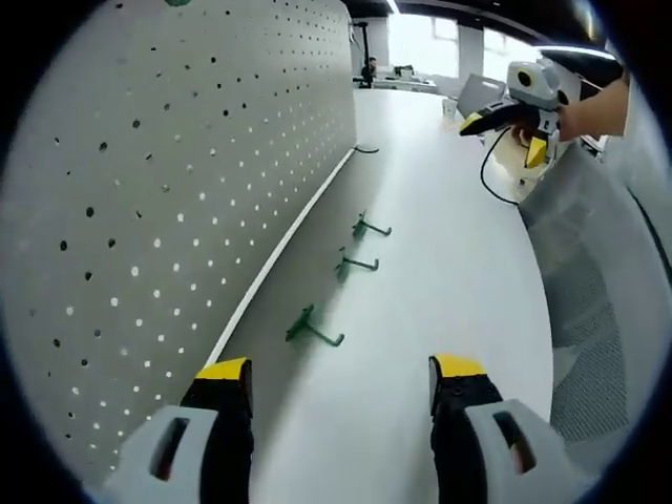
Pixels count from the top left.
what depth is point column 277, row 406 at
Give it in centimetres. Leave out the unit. 15.4
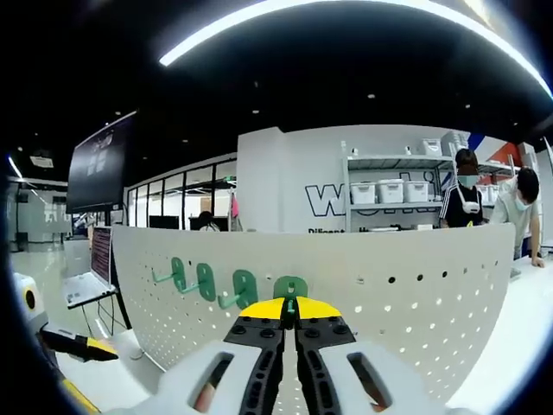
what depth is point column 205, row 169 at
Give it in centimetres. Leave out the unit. 394.1
